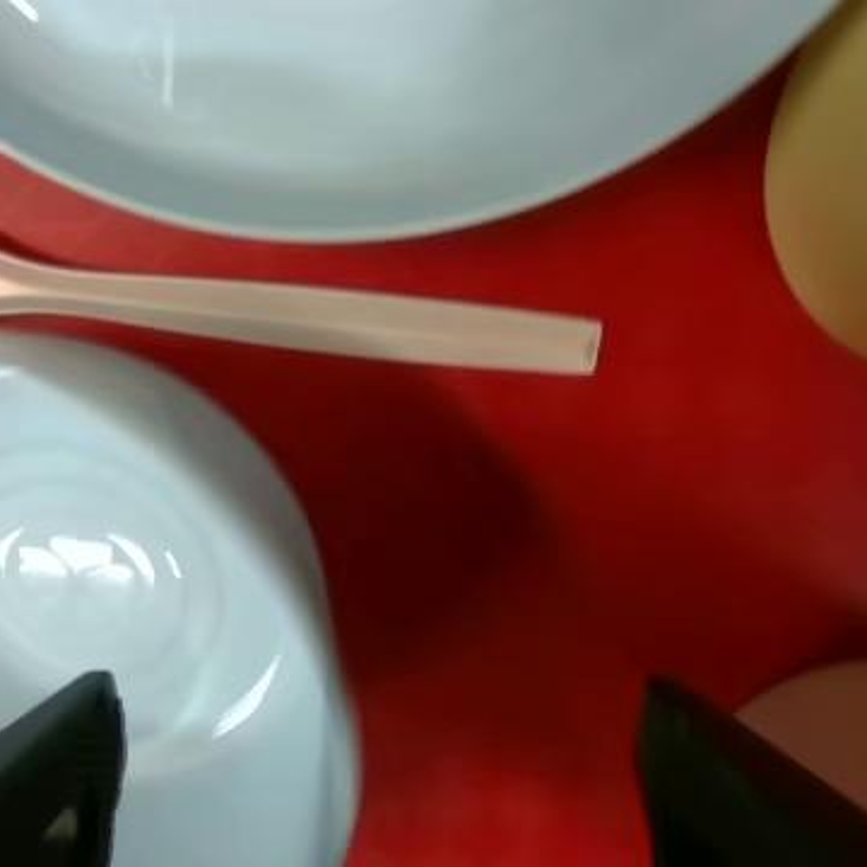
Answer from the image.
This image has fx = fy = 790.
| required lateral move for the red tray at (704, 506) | right |
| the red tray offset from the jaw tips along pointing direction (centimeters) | 5.4 |
